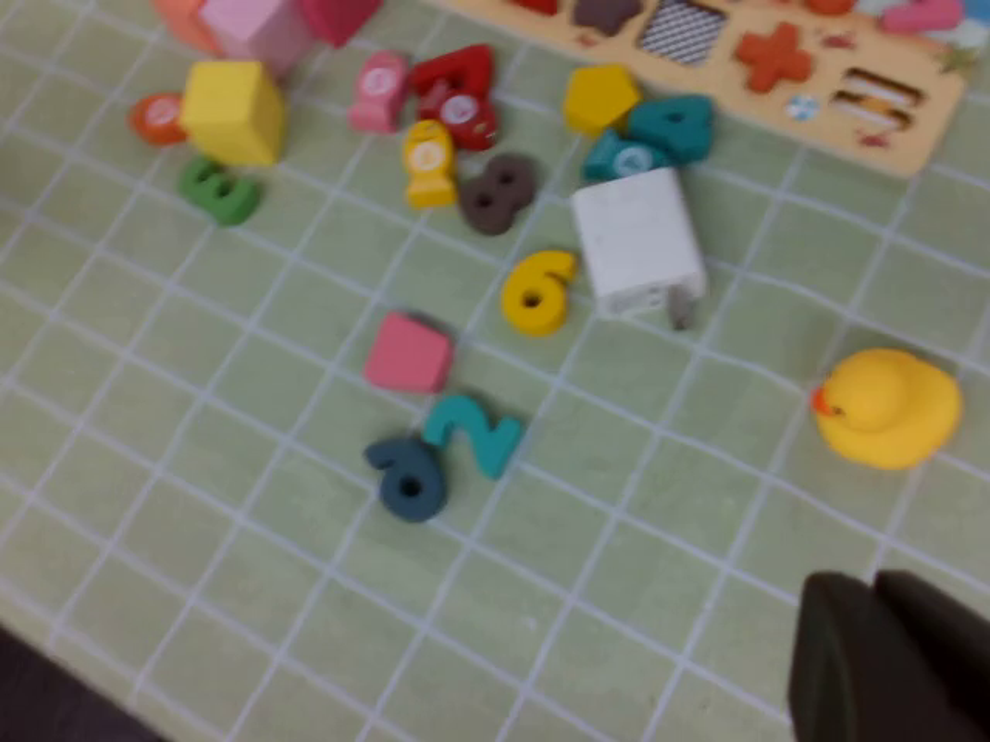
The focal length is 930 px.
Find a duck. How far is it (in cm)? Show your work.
Position in the image: (885, 405)
Edge pixels: (826, 379), (948, 440)
Span in the image = √((948 - 826)² + (440 - 379)²) = 136 px
True span ≈ 5.2 cm
Depth = focal length · true span / span in the image = 930 · 5.2 / 136 = 35.6 cm
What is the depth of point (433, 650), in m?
0.386
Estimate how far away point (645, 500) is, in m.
0.390
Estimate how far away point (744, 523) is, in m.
0.380
